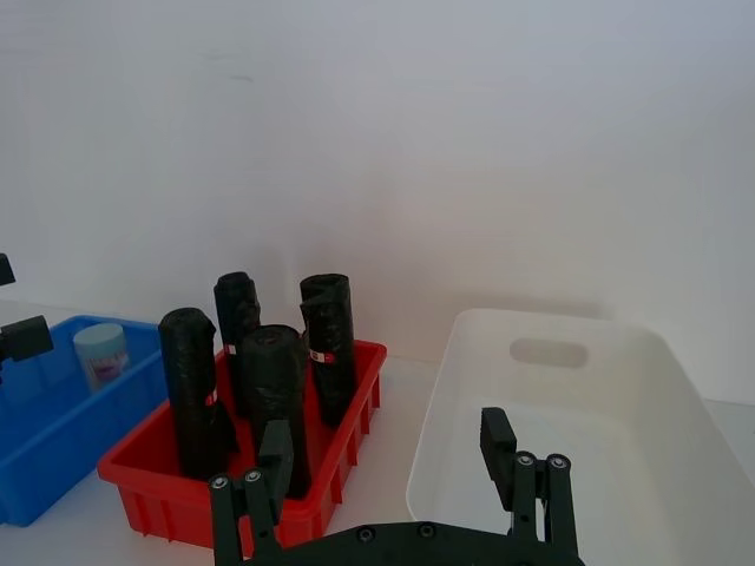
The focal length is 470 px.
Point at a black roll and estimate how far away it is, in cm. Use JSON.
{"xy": [326, 294], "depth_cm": 42.9}
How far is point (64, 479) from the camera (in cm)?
40.6
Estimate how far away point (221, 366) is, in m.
0.49
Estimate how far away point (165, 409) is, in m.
0.41
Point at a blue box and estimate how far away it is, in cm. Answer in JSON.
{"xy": [59, 427], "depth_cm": 39.1}
